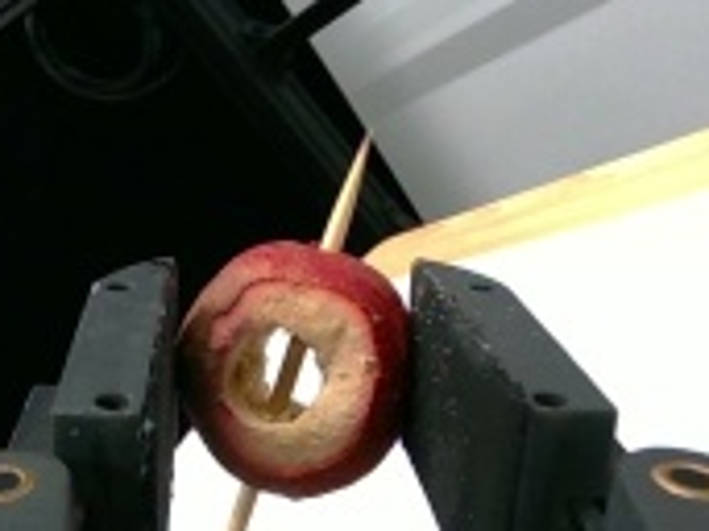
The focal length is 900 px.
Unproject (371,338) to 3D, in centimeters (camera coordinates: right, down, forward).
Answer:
(0.1, 0.8, 10.0)

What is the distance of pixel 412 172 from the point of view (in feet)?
6.47

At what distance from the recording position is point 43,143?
1.40 metres

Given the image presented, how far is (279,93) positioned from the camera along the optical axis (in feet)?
5.18

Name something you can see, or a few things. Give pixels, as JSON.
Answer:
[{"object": "cored red fruit ring", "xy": [296, 367]}]

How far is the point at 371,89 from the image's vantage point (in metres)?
1.90

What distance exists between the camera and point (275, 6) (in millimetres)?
1610

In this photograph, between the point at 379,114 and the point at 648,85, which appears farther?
the point at 379,114

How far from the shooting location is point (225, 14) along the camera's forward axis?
152.6cm

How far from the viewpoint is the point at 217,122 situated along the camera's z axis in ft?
5.25

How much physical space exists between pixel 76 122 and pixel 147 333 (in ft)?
4.75

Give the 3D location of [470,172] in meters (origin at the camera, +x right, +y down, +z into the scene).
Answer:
(0.229, -0.191, 1.905)

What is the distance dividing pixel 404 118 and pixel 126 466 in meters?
1.86

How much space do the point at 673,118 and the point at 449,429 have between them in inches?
65.46

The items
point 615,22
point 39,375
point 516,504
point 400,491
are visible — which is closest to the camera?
point 516,504

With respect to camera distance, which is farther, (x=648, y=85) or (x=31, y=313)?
(x=648, y=85)

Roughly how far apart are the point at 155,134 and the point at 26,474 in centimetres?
153.2

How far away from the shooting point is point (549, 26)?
5.405 ft
